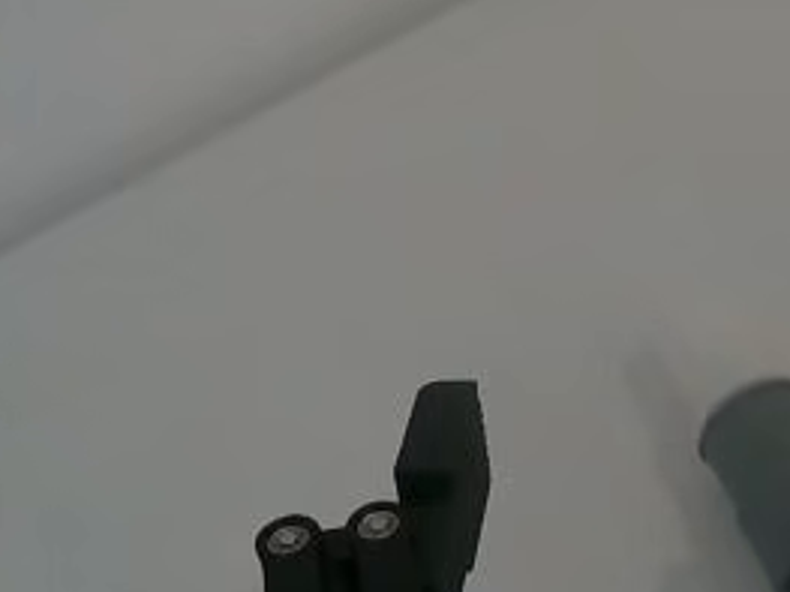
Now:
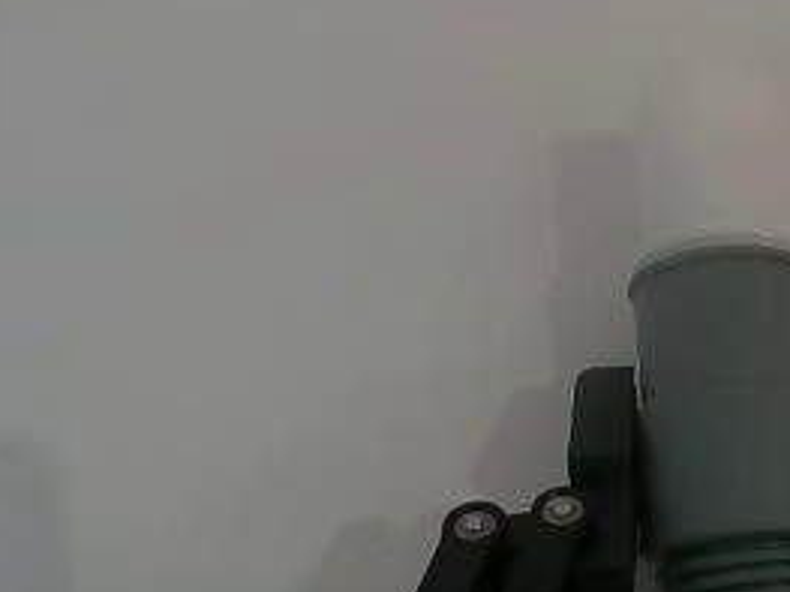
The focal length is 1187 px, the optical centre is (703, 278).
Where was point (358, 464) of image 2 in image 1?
[531, 587]
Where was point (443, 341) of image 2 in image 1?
[585, 498]
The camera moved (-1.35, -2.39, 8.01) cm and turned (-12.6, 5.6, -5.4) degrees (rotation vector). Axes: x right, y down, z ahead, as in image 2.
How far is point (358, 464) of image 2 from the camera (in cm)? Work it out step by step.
Same point in image 1: (531, 587)
Lens distortion: small
Without the rotation = (531, 587) rotated by (12.6, -5.6, 5.4) degrees = (401, 300)
Disparity in y = 300 − 464 = -164 px
Pixels from centre = 300 − 278 = 22 px
Depth = (focal length × move down − pixels from centre × move ahead) / disparity = (1187 × (-2.39) − 22 × 8.01) / (-164) = (-2836.93 − 176.22) / (-164) = -3013.15 / (-164) = 18.4 cm
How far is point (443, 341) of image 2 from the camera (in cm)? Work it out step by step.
Same point in image 1: (585, 498)
Lens distortion: small
Without the rotation = (585, 498) rotated by (12.6, -5.6, 5.4) degrees = (461, 218)
Disparity in y = 218 − 341 = -123 px
Pixels from centre = 218 − 278 = -60 px
Depth = (focal length × move down − pixels from centre × move ahead) / disparity = (1187 × (-2.39) − (-60) × 8.01) / (-123) = (-2836.93 − (-480.6)) / (-123) = -2356.33 / (-123) = 19.2 cm
